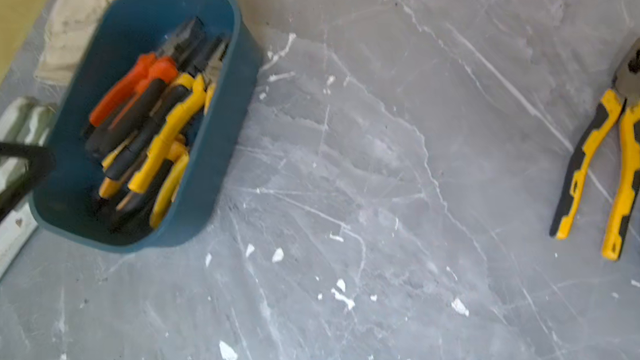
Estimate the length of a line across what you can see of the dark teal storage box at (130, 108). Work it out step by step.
Actual size ≈ 16.5 cm
Edge pixels: (69, 87), (235, 144)
Apparent size = sqrt((235 - 69)^2 + (144 - 87)^2) = 176 px
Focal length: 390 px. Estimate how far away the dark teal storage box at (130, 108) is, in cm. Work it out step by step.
Depth = focal length * actual size / apparent size = 390 * 16.5 / 176 = 36.6 cm
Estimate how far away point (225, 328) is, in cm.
34.5
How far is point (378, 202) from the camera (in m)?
0.348
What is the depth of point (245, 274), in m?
0.355
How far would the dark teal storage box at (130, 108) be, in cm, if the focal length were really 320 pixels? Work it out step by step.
Depth = focal length * actual size / apparent size = 320 * 16.5 / 176 = 30.0 cm
